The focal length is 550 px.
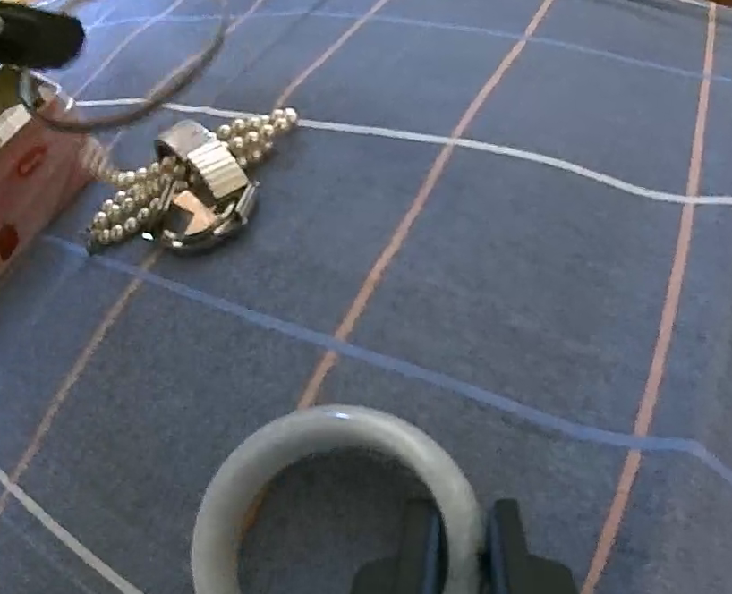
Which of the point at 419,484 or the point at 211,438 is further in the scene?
the point at 211,438

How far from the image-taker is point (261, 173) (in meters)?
0.216

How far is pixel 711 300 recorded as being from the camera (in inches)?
5.62

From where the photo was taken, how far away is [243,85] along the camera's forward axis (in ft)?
0.855

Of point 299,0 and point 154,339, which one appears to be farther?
point 299,0

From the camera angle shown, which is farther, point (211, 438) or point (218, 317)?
point (218, 317)

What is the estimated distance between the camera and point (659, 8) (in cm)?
24.5

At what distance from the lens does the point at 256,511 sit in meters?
0.137

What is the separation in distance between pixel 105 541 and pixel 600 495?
141mm

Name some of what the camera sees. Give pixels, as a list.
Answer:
- pale jade bangle [331, 426]
- pearl necklace [134, 198]
- silver bangle [197, 55]

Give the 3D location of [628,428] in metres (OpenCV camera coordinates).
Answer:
(0.067, 0.033, 0.127)

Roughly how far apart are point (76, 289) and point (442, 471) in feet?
0.551

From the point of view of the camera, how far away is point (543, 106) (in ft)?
0.679

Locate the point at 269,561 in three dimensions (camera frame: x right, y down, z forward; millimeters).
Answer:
(-27, 66, 128)

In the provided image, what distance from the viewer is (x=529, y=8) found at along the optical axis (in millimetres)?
258

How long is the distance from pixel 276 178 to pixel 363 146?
0.117ft

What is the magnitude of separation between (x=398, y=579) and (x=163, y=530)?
8.5 cm

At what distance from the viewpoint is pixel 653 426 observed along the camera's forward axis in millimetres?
125
